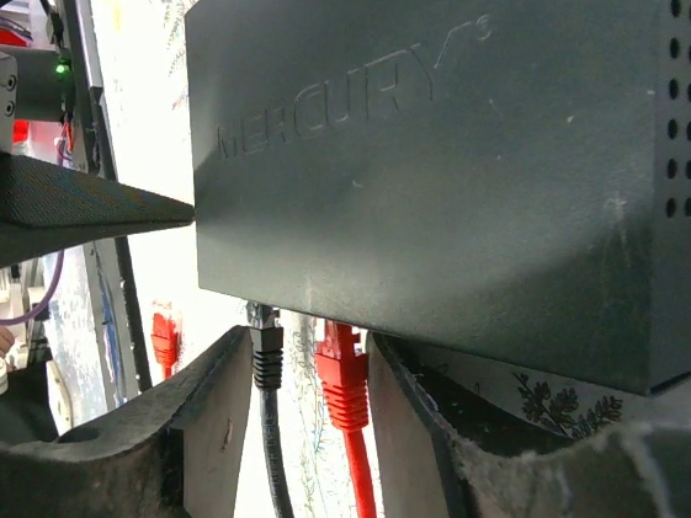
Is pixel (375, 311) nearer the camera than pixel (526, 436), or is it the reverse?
Pixel (526, 436)

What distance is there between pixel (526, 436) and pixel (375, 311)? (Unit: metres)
Approx. 0.046m

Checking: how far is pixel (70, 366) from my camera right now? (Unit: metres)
Approx. 0.648m

